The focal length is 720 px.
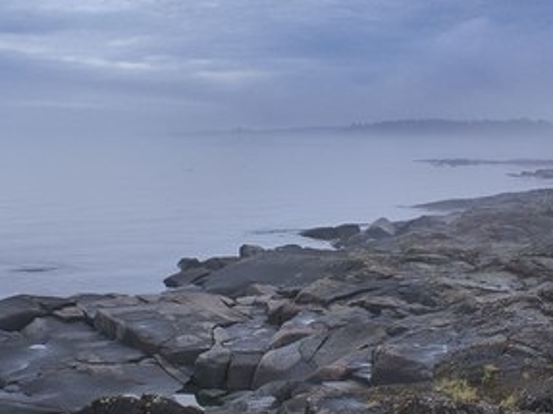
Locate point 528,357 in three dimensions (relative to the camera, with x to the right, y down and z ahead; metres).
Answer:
(6.29, 3.76, 17.53)

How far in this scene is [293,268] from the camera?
49660 mm

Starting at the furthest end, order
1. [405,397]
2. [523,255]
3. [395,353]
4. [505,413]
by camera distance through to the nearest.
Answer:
[523,255]
[395,353]
[405,397]
[505,413]

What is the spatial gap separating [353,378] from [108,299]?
21.9m

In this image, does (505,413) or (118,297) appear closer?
(505,413)

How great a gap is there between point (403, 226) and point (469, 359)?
198ft

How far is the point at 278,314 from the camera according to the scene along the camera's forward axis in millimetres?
36252

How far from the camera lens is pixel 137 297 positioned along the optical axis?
40.9 meters

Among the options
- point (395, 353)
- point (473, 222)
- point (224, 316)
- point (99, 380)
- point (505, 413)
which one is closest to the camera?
point (505, 413)

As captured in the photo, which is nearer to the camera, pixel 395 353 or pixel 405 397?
pixel 405 397

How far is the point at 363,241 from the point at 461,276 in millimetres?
31751

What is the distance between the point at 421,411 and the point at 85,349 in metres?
25.0

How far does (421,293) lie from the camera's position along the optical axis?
114ft

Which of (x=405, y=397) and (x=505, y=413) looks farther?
(x=405, y=397)

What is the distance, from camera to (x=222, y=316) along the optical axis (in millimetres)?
37404

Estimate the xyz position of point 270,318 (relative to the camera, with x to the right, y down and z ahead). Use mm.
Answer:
(-292, 5757, 36537)

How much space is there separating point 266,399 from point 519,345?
942cm

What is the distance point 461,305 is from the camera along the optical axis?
29945 mm

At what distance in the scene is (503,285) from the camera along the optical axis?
3584 centimetres

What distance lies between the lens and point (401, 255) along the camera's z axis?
1922 inches

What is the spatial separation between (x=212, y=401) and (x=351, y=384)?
30.3 feet

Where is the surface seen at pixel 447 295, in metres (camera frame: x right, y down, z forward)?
(8.24, 4.29, 34.06)

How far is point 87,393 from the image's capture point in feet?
95.3
